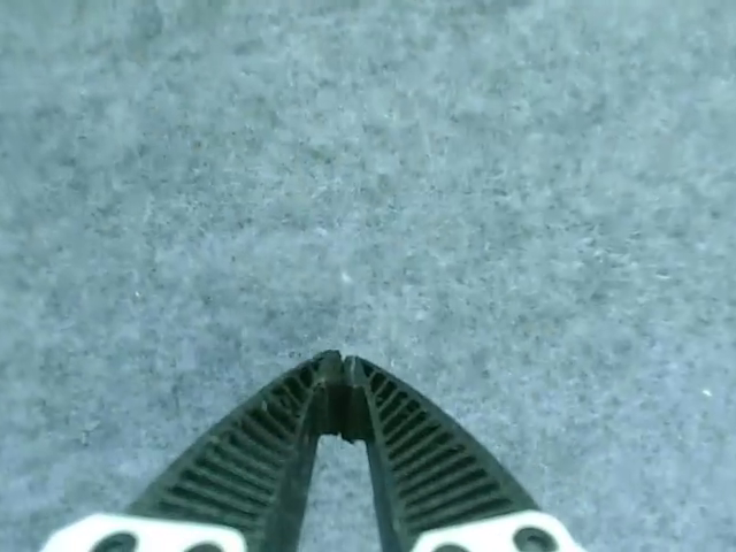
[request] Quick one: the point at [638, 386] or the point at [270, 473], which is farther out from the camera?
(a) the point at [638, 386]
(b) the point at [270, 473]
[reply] (a) the point at [638, 386]
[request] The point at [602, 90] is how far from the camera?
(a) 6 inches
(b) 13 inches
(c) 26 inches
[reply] (a) 6 inches
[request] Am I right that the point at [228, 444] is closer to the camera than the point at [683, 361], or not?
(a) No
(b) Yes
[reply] (b) Yes
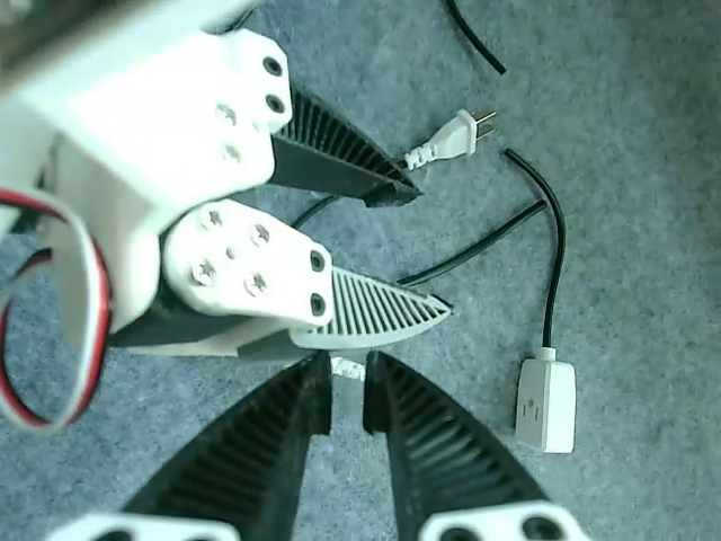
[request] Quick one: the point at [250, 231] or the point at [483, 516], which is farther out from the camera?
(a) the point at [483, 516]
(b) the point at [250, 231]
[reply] (b) the point at [250, 231]
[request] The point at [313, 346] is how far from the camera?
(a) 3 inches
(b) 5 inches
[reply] (b) 5 inches
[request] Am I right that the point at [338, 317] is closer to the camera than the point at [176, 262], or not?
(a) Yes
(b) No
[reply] (b) No
